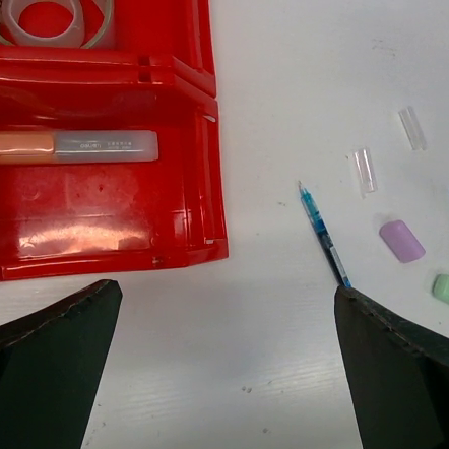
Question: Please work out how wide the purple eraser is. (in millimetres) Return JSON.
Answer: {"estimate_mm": 22}

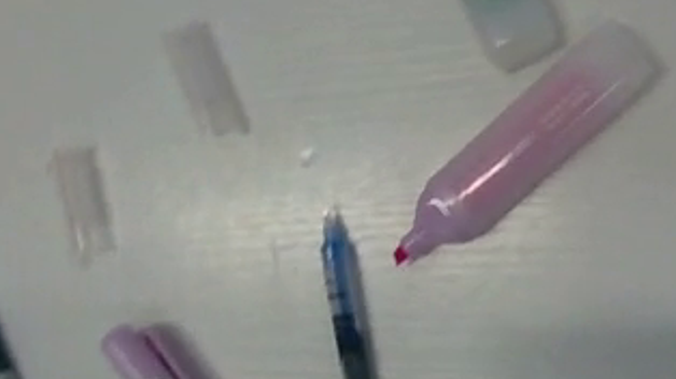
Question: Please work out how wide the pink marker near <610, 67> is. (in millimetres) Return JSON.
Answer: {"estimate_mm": 25}

